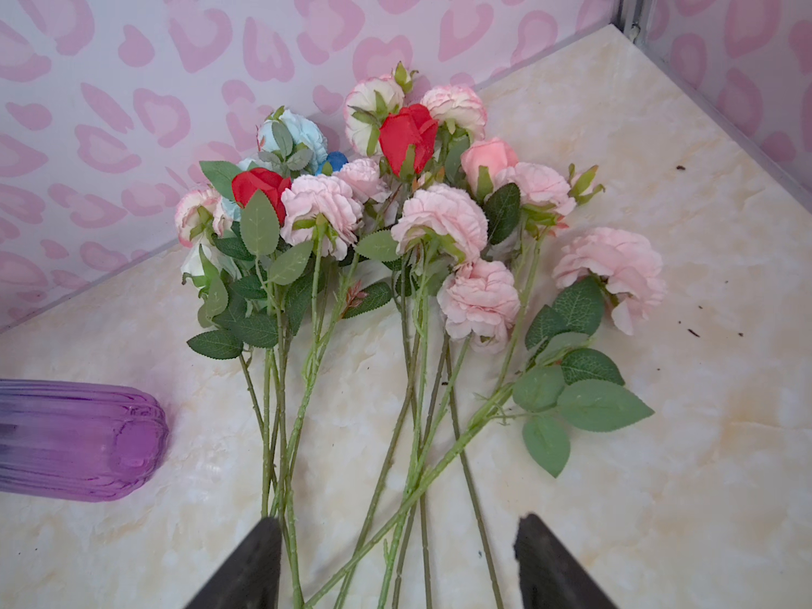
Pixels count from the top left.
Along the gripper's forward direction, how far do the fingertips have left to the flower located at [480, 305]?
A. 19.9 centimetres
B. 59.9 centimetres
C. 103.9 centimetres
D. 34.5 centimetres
A. 19.9 centimetres
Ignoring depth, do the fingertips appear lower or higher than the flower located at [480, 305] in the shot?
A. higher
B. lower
B. lower
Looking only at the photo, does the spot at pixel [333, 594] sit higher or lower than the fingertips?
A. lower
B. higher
A. lower
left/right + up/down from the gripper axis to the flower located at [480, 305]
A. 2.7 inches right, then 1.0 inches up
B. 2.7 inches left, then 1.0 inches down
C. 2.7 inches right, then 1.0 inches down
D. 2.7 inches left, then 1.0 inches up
C. 2.7 inches right, then 1.0 inches down
